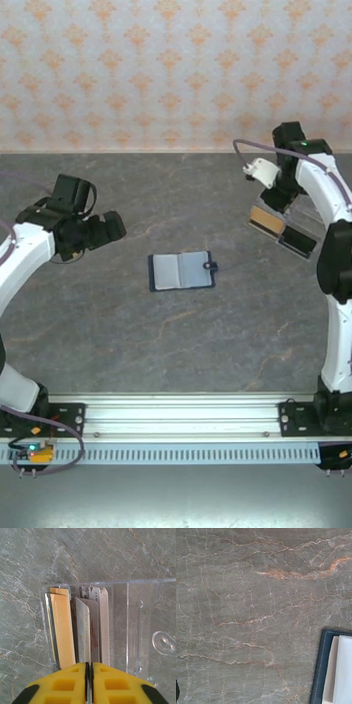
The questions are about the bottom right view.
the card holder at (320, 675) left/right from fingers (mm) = right: 56
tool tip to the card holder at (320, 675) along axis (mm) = 115
